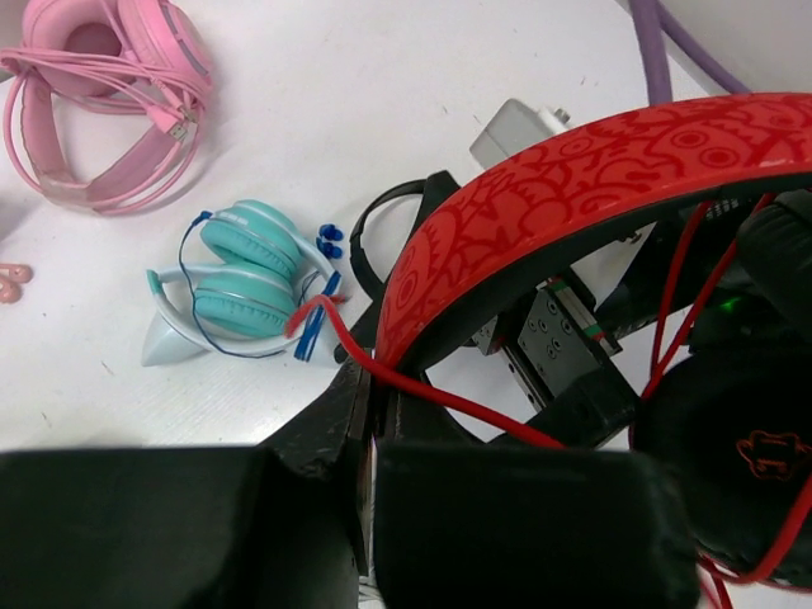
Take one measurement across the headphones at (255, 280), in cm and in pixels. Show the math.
Real size ≈ 16.1 cm
Edges: (149, 285), (339, 277)
Size in pixels = √((339 - 149)² + (285 - 277)²) = 190 px
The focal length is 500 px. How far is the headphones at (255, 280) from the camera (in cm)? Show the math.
Depth = focal length × real size / size in pixels = 500 × 16.1 / 190 = 42.4 cm
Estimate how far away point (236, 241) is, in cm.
42.0
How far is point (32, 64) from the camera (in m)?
0.434
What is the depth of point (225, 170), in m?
0.515
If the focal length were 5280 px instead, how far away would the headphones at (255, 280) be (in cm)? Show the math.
Depth = focal length × real size / size in pixels = 5280 × 16.1 / 190 = 447.4 cm
